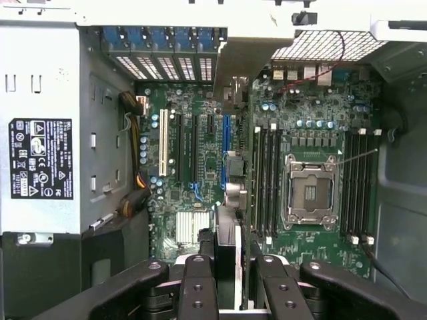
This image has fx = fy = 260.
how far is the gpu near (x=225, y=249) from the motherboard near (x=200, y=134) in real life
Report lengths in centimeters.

It comes to 23.9 centimeters.

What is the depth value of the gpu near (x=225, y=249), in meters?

Its depth is about 0.122 meters.

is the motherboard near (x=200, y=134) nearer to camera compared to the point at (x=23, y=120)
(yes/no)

No

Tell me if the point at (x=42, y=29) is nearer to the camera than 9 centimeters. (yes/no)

No

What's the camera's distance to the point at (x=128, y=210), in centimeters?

It's roughly 28.3 centimeters from the lens.

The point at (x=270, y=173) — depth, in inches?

The camera is 13.7 inches from the point at (x=270, y=173).

